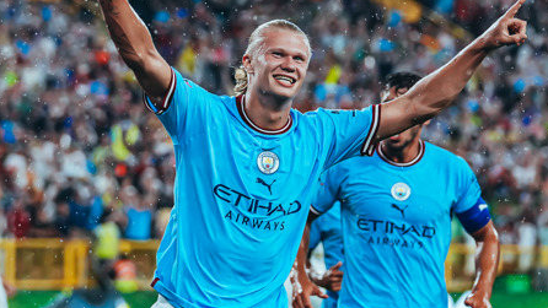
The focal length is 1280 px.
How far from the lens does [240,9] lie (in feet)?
92.3

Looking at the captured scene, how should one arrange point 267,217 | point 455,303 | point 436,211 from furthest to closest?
point 455,303, point 436,211, point 267,217

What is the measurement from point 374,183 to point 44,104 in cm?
1601

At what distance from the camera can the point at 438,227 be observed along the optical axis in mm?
6769

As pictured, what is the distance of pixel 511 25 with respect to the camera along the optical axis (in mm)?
4730

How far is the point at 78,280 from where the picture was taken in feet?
64.4

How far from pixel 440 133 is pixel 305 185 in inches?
790

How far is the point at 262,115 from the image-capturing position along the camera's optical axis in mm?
4712

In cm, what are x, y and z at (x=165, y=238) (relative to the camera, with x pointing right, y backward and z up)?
(-41, -478, -32)

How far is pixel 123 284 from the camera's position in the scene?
19711mm

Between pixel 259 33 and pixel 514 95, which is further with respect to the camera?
pixel 514 95

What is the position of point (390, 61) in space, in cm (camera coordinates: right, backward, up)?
(249, -2738, 198)

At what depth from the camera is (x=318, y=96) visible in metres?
24.7

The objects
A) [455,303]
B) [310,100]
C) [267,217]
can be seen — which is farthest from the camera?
[310,100]

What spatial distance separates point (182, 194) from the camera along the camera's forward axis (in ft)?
15.4

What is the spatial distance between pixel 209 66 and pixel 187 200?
2084 centimetres

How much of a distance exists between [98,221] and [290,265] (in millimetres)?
15514

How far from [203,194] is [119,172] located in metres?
16.6

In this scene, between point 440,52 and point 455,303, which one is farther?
point 440,52

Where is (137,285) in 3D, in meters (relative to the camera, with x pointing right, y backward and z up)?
(-2.11, -19.66, -2.02)

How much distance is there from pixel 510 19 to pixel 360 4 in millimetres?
24742

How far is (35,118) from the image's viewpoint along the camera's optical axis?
71.4 feet

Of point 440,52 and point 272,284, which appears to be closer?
point 272,284
